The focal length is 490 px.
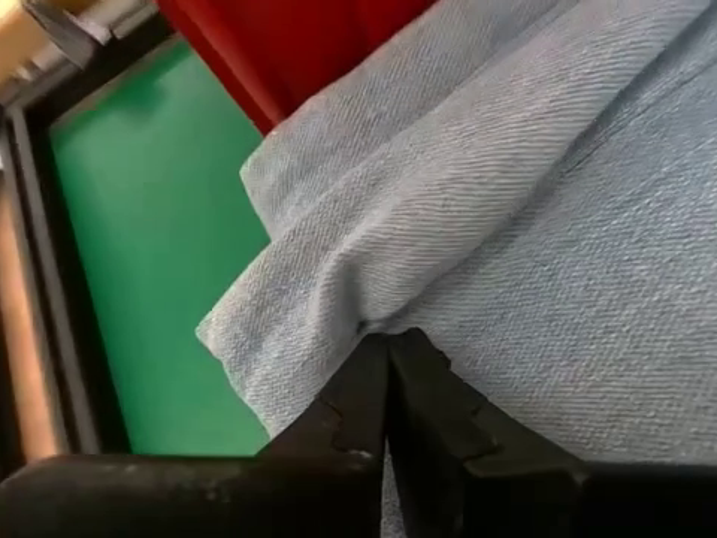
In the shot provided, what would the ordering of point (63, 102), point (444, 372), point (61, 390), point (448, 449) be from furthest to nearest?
point (63, 102) > point (61, 390) > point (444, 372) > point (448, 449)

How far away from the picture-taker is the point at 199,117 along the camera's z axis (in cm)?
23.6

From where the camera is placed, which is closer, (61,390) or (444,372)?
(444,372)

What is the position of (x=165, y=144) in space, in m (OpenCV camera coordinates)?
(-0.098, -0.063, 0.237)

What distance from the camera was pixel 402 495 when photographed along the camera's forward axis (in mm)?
86

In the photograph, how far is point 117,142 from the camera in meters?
0.248

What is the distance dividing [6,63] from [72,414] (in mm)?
240

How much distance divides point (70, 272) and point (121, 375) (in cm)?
5.7

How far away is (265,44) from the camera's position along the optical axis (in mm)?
126

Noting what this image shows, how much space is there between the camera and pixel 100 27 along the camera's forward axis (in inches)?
10.51

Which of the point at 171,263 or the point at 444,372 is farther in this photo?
the point at 171,263

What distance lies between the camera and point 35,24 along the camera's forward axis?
279 millimetres

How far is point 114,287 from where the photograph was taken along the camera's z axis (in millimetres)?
219

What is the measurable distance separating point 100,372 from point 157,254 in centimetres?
5.7

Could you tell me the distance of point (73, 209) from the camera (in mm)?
241

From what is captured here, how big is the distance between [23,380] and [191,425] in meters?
0.090

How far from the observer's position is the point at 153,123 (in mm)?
245

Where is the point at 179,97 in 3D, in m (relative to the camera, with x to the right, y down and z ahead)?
(-0.093, -0.089, 0.246)

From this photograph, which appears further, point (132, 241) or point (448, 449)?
point (132, 241)

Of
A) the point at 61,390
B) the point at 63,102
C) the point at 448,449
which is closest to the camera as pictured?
the point at 448,449

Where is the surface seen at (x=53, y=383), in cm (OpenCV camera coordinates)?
(-12.6, 4.7, 19.0)

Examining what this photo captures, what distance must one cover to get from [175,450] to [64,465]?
0.173 m
